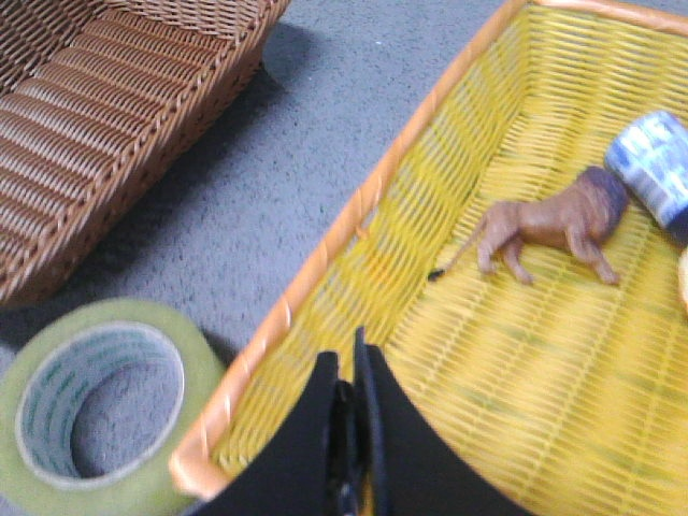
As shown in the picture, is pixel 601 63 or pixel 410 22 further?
pixel 410 22

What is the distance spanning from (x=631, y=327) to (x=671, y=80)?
0.593 feet

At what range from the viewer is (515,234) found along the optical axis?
0.320 m

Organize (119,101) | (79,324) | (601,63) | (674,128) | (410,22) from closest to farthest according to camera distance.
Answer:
(79,324)
(674,128)
(601,63)
(119,101)
(410,22)

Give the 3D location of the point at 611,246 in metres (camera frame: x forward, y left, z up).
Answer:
(0.333, -0.169, -0.001)

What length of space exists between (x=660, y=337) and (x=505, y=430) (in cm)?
10.7

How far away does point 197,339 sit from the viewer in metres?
0.274

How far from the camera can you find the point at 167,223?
0.375 metres

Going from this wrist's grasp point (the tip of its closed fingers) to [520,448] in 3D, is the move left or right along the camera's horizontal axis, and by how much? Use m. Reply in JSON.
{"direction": "right", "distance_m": 0.088}

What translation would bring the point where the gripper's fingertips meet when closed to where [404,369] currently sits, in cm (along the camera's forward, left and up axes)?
(17.9, -3.3, -3.7)

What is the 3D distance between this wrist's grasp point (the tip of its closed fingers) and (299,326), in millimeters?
139

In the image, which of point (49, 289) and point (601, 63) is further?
point (601, 63)

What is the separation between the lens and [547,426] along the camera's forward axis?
0.273 meters

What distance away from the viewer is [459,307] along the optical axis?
316mm

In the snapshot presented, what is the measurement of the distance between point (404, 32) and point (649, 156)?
24.8cm

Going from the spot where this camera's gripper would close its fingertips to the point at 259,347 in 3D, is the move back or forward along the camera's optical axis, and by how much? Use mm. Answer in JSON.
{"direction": "forward", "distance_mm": 122}

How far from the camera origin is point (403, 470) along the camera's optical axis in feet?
0.230

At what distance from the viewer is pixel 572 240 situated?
31.0 centimetres

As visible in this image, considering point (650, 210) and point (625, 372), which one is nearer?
point (625, 372)

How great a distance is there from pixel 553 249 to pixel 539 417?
0.357ft

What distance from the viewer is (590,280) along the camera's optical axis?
1.055 ft

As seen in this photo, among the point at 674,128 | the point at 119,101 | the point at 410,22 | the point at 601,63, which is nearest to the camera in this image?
the point at 674,128

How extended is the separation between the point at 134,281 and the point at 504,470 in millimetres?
249

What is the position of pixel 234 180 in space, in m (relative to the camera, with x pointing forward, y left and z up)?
(0.394, 0.078, 0.049)

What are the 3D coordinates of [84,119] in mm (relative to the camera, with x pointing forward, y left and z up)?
(422, 202, 100)

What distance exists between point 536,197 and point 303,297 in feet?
0.612

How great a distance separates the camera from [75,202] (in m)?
0.305
